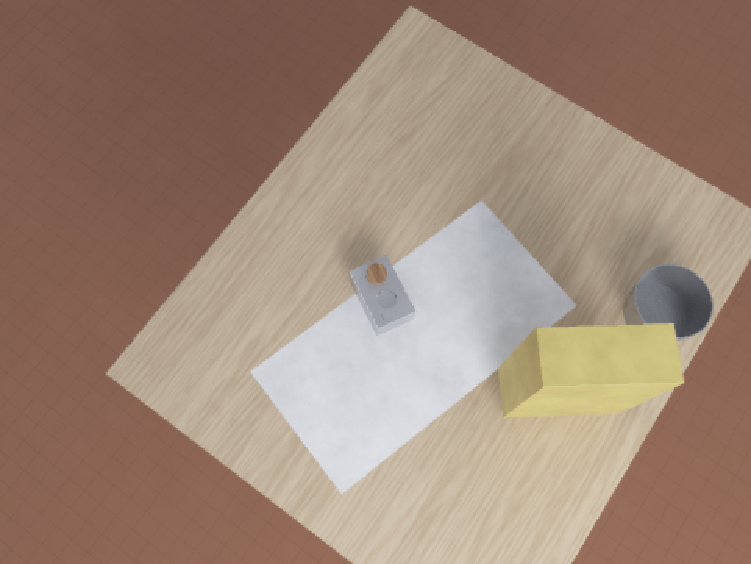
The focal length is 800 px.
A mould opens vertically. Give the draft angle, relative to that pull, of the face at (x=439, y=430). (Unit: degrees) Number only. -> 90
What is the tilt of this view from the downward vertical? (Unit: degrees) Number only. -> 18
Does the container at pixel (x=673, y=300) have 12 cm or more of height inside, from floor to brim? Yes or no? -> no
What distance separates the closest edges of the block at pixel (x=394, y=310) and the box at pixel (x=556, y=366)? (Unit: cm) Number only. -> 14
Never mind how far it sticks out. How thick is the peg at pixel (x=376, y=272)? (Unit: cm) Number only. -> 3
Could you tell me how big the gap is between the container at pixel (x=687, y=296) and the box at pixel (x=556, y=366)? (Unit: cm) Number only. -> 5
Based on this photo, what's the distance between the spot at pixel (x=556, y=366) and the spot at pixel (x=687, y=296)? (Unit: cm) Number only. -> 35
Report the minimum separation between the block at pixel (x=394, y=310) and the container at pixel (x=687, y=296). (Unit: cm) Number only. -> 30
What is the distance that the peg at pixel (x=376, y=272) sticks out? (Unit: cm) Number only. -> 1
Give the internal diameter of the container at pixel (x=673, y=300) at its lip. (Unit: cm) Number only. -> 10
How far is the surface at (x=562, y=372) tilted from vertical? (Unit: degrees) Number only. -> 90
